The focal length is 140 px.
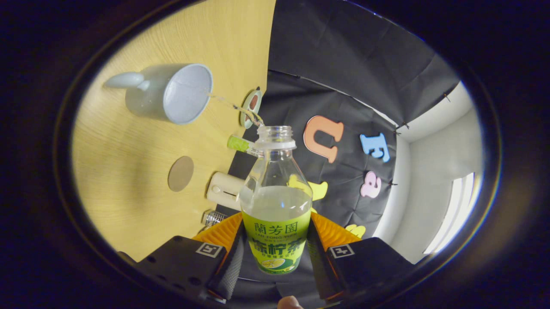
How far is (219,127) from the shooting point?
442mm

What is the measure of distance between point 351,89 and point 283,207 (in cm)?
114.6

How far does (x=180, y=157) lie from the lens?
27.9 centimetres

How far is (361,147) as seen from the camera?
958mm

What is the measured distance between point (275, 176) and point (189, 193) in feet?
1.35

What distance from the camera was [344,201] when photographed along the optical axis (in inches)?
35.55

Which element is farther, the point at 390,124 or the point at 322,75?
the point at 390,124

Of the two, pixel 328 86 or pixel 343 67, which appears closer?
pixel 343 67

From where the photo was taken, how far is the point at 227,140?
569 millimetres

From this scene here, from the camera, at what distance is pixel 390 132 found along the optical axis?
1039mm

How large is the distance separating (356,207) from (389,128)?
0.94 m

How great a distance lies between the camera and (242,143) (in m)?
0.57

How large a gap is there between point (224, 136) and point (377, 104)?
48.14 inches

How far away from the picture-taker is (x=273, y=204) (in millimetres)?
90

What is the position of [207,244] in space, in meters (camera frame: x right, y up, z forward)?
(-0.046, -0.064, 0.061)

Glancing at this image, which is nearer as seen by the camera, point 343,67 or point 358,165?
point 343,67

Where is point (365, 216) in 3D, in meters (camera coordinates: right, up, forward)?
(0.764, -0.597, 0.935)
